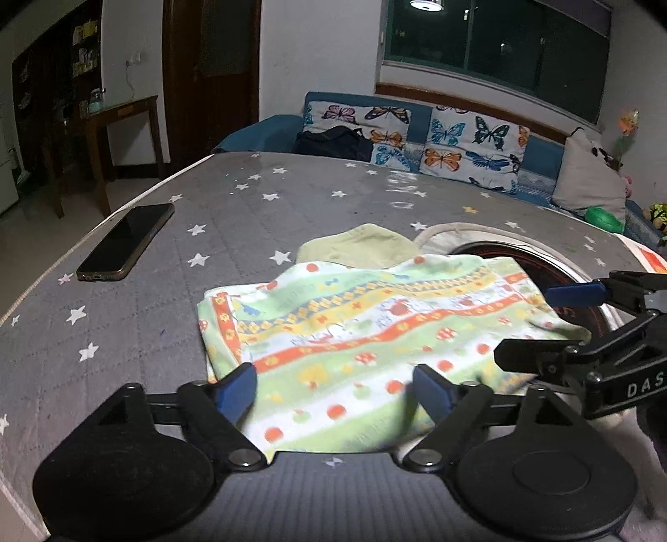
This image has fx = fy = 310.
Operator: the surface at (505,85) further than 4 m from cam
a) No b) Yes
Robot: a) No
Operator: What's nearer the camera in this picture, the surface at (498,111) or the surface at (209,275)?
a) the surface at (498,111) b) the surface at (209,275)
Robot: b) the surface at (209,275)
Operator: is the surface at (337,131) closer than 1 m to the camera
a) Yes b) No
Robot: b) No
Operator: Tell me how far into the scene the surface at (499,370) sits, measured from the camera.
a) 0.2 m b) 0.3 m
Robot: a) 0.2 m
